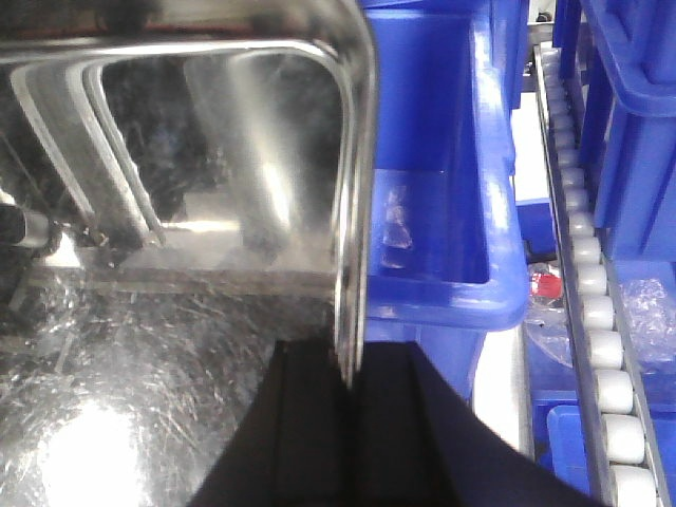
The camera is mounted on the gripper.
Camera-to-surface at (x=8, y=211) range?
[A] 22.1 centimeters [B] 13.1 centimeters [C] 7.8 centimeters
[A]
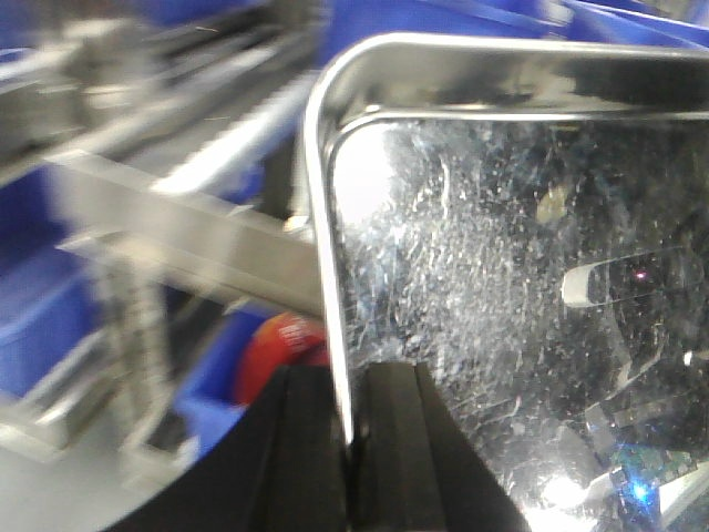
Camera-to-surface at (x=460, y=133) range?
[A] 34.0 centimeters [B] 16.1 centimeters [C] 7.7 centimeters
[B]
